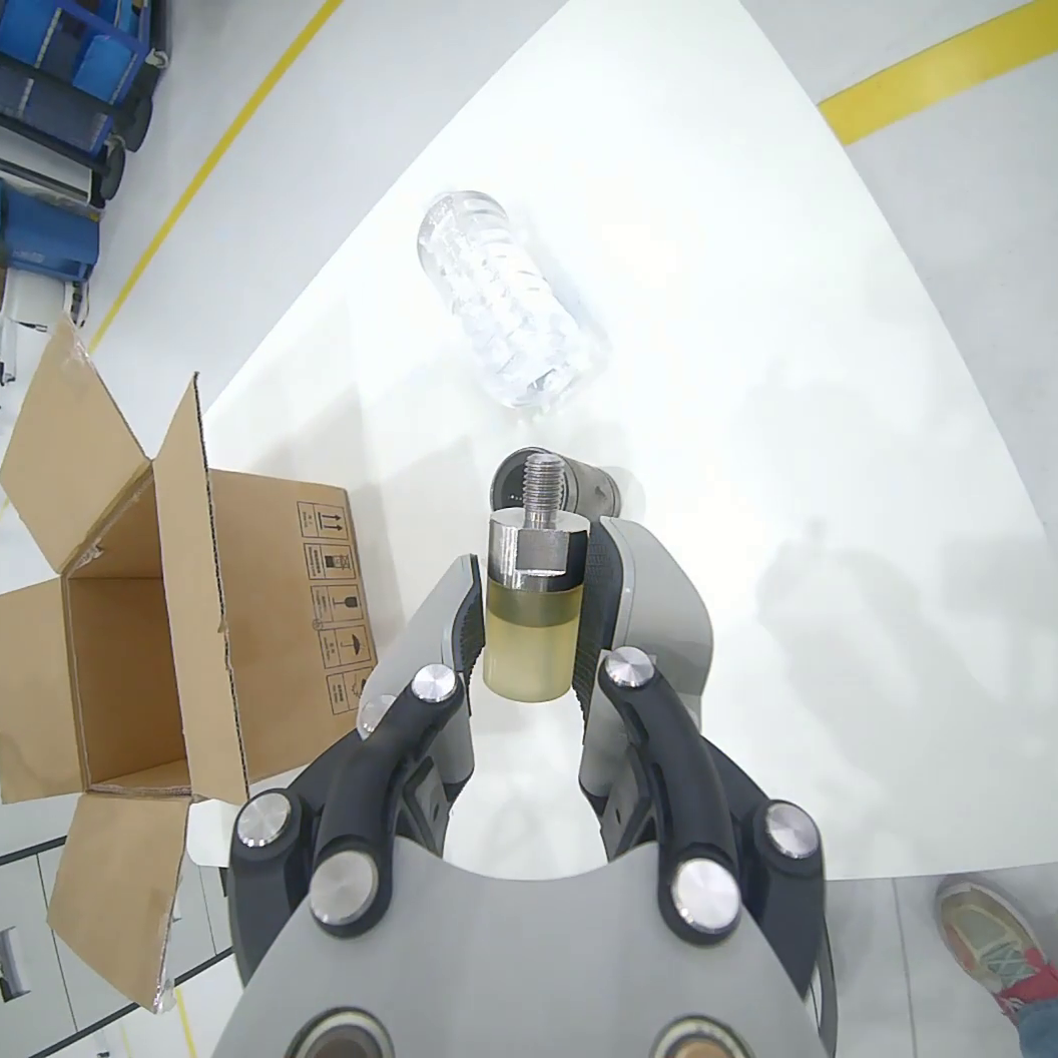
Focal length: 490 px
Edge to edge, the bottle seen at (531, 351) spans 0.062 m.
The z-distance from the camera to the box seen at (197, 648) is 0.266 m.
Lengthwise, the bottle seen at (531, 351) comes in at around 0.154 m.
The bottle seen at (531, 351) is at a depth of 0.311 m.
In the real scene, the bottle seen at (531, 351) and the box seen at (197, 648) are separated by 0.262 m, point to point.
